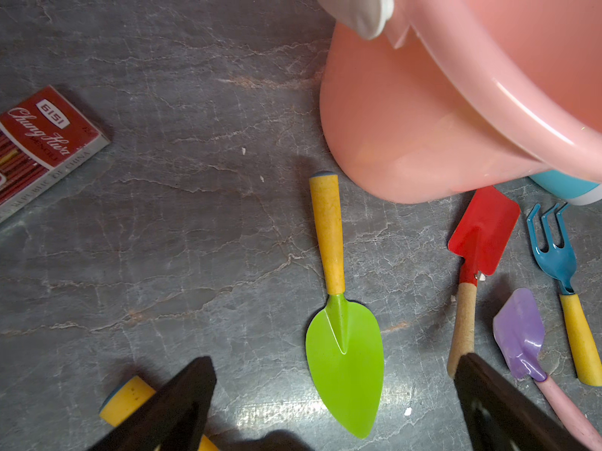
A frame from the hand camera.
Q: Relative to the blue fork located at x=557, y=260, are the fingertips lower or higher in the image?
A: lower
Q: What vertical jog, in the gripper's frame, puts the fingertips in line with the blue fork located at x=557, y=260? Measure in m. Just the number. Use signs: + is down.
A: 0.102
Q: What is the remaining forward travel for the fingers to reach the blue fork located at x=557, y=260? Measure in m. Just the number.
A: 0.213
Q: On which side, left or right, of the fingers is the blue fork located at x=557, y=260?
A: right
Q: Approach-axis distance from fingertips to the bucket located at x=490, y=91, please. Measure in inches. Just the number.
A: 1.0
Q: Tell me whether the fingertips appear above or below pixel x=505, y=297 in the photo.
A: below
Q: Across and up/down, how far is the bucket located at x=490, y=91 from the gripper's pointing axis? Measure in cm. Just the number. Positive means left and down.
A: (-4.9, -8.7)
